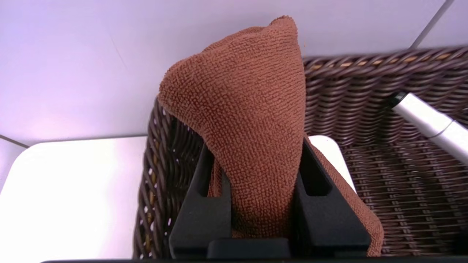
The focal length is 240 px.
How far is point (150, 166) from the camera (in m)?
0.142
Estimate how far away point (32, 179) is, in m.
0.262
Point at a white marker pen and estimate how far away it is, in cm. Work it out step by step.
Position in the image: (431, 126)
Edges: (429, 138), (445, 114)
Apparent size = sqrt((445 - 429)^2 + (138 - 114)^2) = 29 px
Actual size ≈ 1.8 cm
Depth = focal length * actual size / apparent size = 240 * 1.8 / 29 = 14.9 cm
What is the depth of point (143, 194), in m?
0.134
